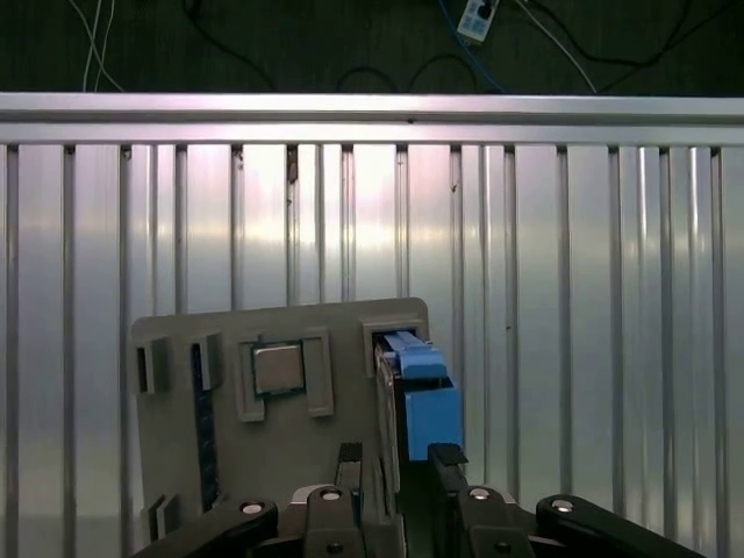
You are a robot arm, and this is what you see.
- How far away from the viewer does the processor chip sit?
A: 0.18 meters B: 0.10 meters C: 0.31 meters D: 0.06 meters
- C
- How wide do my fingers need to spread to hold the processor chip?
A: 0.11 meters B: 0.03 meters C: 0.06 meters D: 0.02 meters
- B
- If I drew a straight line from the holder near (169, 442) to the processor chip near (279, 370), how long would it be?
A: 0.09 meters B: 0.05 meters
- A
